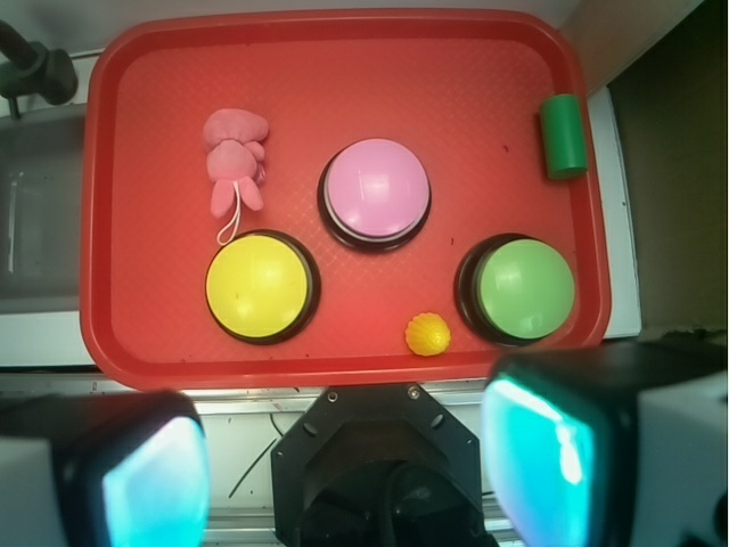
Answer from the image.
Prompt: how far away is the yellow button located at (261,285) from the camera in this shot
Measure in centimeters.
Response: 25.3cm

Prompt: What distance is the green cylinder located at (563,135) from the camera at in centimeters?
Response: 27.7cm

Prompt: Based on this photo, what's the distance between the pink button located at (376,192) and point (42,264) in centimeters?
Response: 27.3cm

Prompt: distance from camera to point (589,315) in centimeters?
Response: 28.7cm

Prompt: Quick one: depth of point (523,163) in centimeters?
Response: 29.9cm

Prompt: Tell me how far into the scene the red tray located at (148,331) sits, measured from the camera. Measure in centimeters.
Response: 28.3cm

